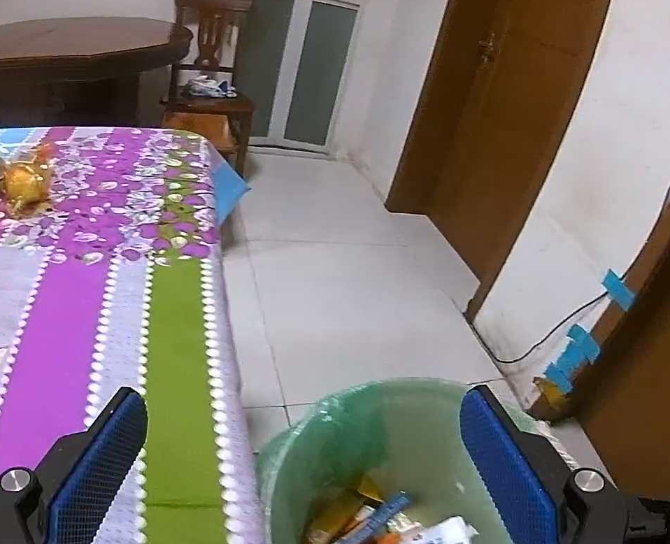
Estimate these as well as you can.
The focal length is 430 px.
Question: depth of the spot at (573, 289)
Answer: It's roughly 46 inches from the lens.

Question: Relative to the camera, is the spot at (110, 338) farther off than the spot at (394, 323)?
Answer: No

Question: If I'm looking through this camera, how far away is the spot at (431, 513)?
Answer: The depth is 14 inches.

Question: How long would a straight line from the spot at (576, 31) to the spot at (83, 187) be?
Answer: About 67 inches.

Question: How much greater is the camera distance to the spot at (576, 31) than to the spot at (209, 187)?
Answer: The spot at (576, 31) is 31 inches farther back.

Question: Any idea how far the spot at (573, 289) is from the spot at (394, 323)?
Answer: About 25 inches, straight-line.

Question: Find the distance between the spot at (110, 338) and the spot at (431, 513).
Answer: roughly 13 inches

